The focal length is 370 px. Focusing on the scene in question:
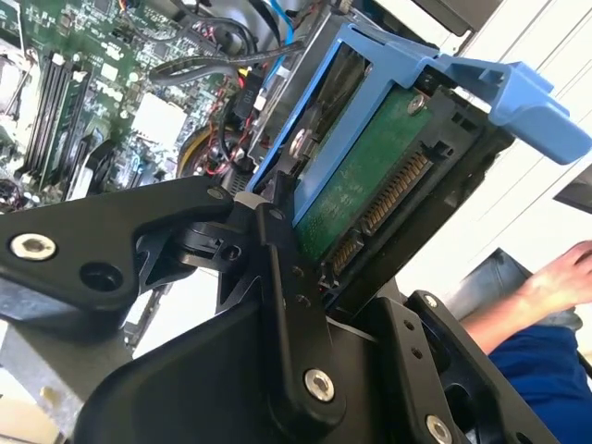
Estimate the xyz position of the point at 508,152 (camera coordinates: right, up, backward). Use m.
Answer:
(0.244, 0.078, -0.415)

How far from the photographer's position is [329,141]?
0.441 ft

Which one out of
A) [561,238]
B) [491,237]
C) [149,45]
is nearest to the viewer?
[149,45]

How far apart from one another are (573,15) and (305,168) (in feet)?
1.181

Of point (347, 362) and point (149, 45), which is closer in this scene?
point (347, 362)

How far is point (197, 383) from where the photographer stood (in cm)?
6.3

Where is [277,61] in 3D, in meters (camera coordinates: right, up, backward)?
(-0.013, 0.121, -0.279)

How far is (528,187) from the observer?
0.438 m

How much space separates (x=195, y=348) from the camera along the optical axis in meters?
0.069

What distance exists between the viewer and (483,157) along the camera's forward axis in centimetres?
8.7

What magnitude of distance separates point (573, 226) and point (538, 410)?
13.87 inches

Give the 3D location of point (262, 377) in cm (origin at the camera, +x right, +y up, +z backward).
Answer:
(-0.6, -3.0, -7.0)

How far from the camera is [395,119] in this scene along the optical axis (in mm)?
106

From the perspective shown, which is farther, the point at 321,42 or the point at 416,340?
the point at 321,42

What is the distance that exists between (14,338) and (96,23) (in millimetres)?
363

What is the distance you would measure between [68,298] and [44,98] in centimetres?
38.9

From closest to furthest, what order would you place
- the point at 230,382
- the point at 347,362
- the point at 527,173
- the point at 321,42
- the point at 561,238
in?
the point at 230,382 → the point at 347,362 → the point at 321,42 → the point at 527,173 → the point at 561,238

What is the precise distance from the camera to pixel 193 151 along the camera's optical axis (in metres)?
0.330

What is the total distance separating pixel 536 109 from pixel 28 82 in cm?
43.7

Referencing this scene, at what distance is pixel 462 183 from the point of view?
3.60 inches

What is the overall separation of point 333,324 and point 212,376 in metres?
0.040

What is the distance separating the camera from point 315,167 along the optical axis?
13.6 centimetres

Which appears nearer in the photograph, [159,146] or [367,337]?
[367,337]
